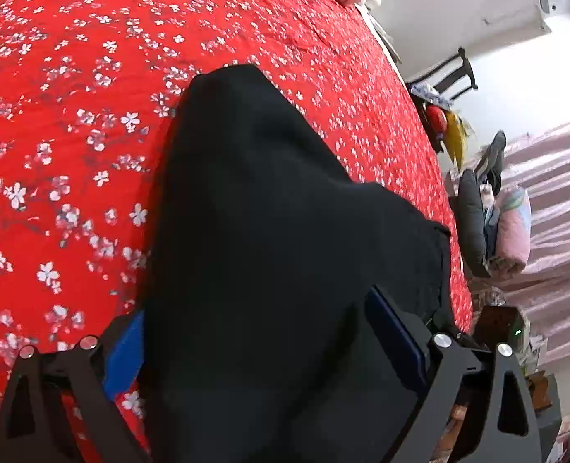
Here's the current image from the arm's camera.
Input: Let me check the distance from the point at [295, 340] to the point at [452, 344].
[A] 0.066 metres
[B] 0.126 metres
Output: A
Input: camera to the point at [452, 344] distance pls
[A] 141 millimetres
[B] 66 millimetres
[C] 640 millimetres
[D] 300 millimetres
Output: B
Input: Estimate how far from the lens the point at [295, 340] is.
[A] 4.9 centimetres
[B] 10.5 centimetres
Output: B
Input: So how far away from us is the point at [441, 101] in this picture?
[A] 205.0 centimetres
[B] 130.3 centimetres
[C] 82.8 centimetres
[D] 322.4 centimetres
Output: B
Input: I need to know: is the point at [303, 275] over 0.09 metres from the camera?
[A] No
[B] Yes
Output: B
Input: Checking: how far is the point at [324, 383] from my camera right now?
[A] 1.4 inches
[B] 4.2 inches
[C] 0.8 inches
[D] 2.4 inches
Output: B
